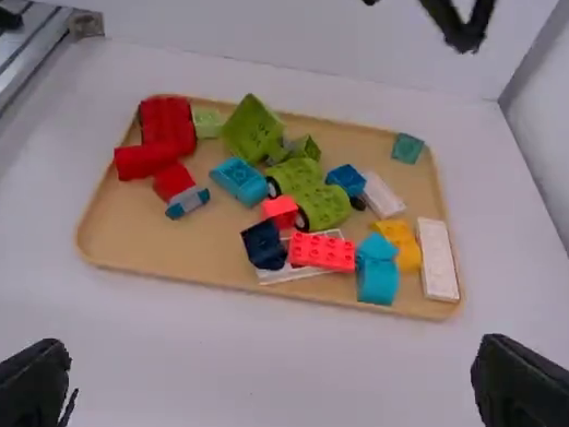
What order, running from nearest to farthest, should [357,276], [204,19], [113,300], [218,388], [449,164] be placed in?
1. [218,388]
2. [113,300]
3. [357,276]
4. [449,164]
5. [204,19]

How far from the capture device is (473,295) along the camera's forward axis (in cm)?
44.3

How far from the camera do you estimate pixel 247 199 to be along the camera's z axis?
1.481 ft

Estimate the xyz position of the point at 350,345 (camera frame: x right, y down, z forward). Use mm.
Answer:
(58, 117, 385)

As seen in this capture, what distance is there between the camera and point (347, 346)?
1.259 feet

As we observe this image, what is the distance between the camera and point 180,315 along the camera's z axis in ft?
1.236

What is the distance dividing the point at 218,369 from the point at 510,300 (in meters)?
0.303

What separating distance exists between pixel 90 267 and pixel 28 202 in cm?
10.6

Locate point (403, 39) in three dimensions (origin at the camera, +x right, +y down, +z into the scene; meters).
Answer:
(0.173, -0.253, 0.622)

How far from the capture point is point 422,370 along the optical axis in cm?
38.1

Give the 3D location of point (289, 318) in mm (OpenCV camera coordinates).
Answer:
(5, 95, 392)

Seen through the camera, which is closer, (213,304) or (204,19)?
(213,304)

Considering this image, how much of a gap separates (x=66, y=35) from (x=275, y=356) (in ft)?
1.783

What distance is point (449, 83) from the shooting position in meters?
0.672

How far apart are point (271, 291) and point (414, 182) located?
0.243 meters

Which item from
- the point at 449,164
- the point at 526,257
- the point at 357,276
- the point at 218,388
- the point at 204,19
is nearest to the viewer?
the point at 218,388

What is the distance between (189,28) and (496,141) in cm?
47.9

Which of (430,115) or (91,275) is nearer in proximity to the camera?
(91,275)

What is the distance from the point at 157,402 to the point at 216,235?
16.4 cm

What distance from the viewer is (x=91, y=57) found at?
599 mm

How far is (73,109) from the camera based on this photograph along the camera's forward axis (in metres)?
0.522

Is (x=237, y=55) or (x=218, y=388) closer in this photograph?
(x=218, y=388)

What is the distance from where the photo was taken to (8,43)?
0.529 metres
